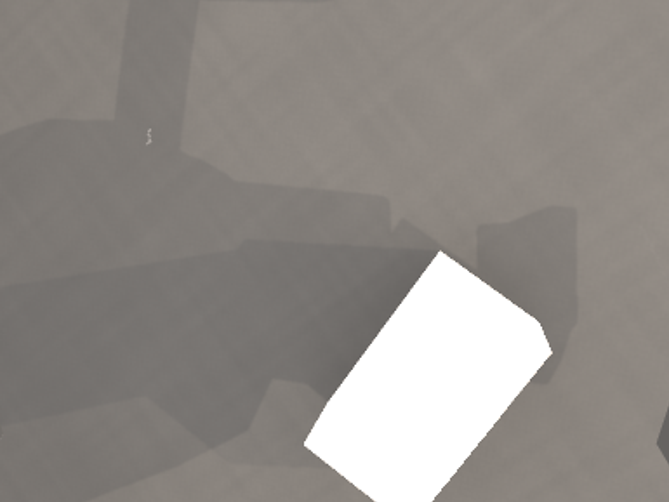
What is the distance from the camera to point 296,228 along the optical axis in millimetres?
141

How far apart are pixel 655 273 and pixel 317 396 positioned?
7.8cm

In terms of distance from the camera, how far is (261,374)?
0.148 m

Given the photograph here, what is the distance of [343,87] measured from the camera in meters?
0.133

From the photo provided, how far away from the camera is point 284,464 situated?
0.492 ft

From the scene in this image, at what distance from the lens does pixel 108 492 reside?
162 millimetres

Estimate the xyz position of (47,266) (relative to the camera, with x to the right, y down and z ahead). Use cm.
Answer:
(-7.2, 0.4, 15.6)

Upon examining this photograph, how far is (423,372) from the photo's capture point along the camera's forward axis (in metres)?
0.117

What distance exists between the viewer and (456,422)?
11.7 cm

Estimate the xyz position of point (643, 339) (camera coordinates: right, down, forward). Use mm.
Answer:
(64, 18, 128)

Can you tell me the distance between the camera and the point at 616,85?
0.121 metres
